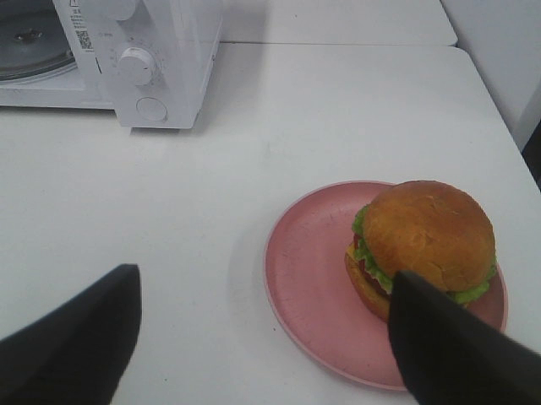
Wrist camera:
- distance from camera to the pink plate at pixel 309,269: 381mm
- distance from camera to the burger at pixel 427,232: 296mm
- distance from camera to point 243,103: 580mm
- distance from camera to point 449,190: 319mm
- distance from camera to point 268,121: 555mm
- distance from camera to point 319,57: 652mm
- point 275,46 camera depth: 678mm
